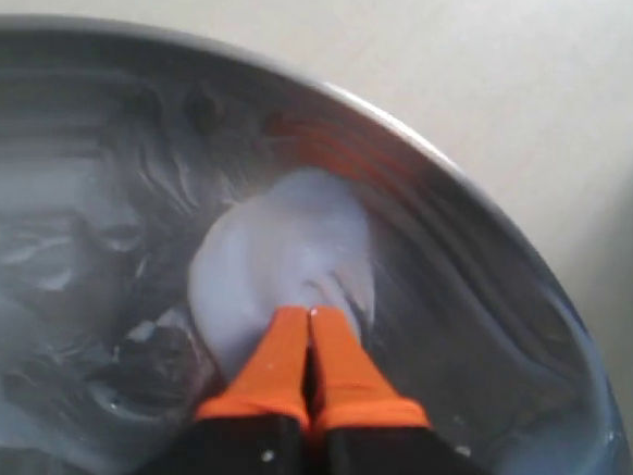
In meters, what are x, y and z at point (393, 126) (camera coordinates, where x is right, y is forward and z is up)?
(0.018, 0.121, 0.025)

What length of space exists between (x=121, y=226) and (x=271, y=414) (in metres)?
0.062

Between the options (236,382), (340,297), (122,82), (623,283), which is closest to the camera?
(236,382)

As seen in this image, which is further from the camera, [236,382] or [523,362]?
[523,362]

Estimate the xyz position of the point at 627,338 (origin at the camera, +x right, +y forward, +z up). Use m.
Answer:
(0.086, 0.154, -0.028)

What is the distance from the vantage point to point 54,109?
0.366ft

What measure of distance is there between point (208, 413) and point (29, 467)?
0.065 m

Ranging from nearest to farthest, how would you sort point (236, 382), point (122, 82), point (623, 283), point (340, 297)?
point (236, 382)
point (122, 82)
point (340, 297)
point (623, 283)

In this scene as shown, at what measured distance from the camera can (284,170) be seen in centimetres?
12.6

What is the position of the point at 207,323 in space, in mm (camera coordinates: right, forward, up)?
(-25, 124, -20)

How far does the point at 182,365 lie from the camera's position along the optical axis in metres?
0.123

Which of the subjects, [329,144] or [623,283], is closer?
[329,144]

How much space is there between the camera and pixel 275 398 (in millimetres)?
81

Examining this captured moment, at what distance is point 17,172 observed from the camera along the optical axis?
4.44 inches

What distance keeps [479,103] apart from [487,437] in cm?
8.6

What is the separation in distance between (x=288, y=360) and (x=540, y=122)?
3.84 inches

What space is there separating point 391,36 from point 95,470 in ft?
0.400

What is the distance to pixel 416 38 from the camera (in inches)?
5.30

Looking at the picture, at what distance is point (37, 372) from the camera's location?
11.6 centimetres

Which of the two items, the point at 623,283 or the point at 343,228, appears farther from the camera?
the point at 623,283

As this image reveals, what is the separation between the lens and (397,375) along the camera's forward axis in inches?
5.39

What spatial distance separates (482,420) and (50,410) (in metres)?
0.103

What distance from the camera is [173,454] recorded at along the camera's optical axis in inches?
2.60
